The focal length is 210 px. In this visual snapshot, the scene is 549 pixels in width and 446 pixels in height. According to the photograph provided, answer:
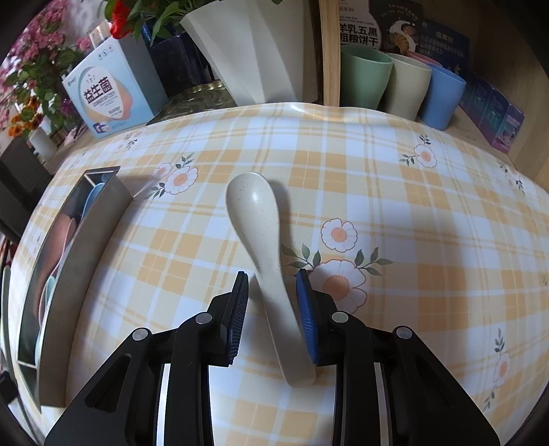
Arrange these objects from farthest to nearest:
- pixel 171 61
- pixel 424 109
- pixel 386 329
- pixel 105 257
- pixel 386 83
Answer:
pixel 171 61 → pixel 424 109 → pixel 386 83 → pixel 105 257 → pixel 386 329

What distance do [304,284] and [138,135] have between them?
1.173 ft

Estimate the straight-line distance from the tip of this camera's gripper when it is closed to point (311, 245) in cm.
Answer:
3.9

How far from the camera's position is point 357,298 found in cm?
12.0

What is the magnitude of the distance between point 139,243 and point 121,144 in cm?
25.1

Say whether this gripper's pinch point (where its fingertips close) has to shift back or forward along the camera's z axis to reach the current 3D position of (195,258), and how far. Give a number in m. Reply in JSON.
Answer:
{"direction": "forward", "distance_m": 0.021}

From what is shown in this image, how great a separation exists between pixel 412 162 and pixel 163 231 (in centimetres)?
24.7

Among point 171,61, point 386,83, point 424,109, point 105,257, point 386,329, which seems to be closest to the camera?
point 386,329

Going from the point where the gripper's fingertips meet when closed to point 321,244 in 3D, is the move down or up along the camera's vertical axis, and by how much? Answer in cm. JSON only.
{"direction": "up", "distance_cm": 2.5}

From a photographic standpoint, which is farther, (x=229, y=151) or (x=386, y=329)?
(x=229, y=151)

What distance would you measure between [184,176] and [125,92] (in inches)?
13.47

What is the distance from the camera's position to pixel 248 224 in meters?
0.146

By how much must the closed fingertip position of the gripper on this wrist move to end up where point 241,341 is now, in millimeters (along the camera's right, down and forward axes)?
(-19, 33, -15)

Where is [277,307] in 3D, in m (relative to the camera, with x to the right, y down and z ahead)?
(0.004, 0.045, 0.115)

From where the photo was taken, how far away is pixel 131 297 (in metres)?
0.137

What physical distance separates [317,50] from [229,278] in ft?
0.886

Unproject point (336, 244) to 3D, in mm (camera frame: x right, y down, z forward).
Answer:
(45, 12, 141)

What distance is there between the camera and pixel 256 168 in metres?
0.190

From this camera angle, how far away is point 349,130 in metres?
0.198

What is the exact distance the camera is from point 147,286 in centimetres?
14.1

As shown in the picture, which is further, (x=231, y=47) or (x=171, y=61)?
(x=171, y=61)

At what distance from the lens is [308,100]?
0.823 feet

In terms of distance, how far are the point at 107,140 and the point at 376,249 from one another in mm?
510

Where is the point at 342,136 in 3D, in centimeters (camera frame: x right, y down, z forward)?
(7.4, -9.4, 19.6)

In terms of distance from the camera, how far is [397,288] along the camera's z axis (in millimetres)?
119

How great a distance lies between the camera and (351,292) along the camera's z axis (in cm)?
12.3

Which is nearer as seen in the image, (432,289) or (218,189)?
(432,289)
